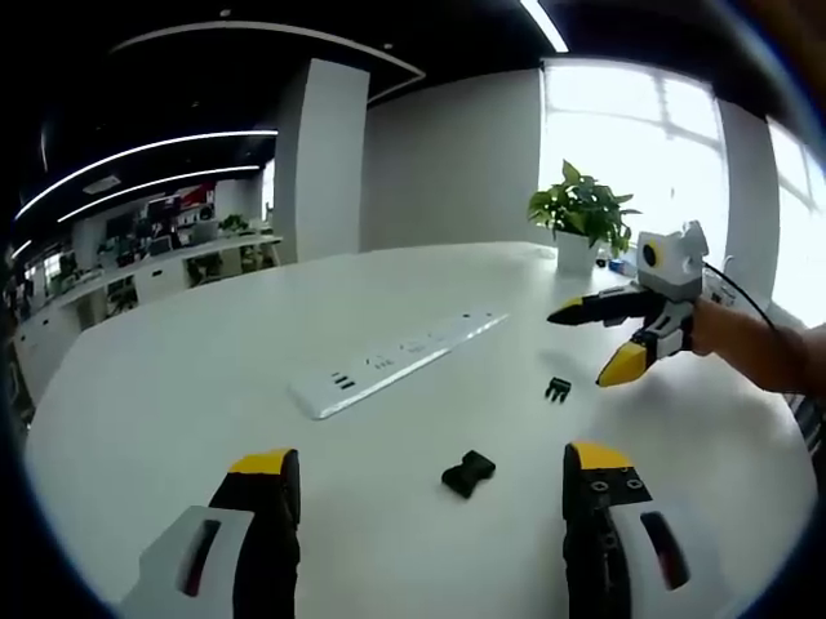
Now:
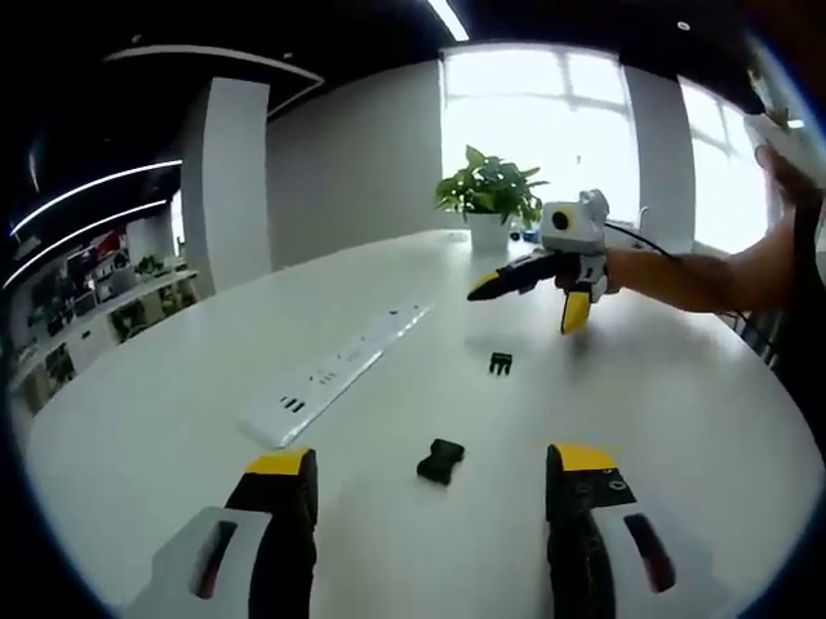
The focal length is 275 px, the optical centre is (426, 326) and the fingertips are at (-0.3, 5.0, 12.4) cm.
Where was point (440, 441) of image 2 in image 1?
[475, 453]
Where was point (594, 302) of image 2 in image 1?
[665, 356]
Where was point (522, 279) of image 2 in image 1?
[606, 311]
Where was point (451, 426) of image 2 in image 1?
[490, 441]
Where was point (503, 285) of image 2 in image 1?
[586, 313]
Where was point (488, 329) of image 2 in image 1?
[556, 352]
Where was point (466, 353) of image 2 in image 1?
[527, 372]
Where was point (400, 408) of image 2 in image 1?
[446, 411]
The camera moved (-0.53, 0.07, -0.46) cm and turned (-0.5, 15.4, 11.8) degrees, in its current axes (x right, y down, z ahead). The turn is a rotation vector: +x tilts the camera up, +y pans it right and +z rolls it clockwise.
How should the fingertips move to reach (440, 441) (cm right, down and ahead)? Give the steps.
Match in image 1: (475, 453)
Lens distortion: too large to triangulate
Depth ≈ 16.0 cm
Right of the camera ≈ 0.9 cm
Down from the camera ≈ 7.1 cm
Offset = (right, down, depth) - fingertips = (0.9, 7.1, 16.0) - (-0.3, 5.0, 12.4) = (1.2, 2.1, 3.6) cm
Between the fingers? no
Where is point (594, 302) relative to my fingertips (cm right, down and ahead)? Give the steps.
Match in image 1: (665, 356)
Lens distortion: too large to triangulate
Depth ≈ 24.8 cm
Right of the camera ≈ 17.6 cm
Down from the camera ≈ -2.5 cm
Offset = (right, down, depth) - fingertips = (17.6, -2.5, 24.8) - (-0.3, 5.0, 12.4) = (17.9, -7.5, 12.4) cm
Between the fingers? no
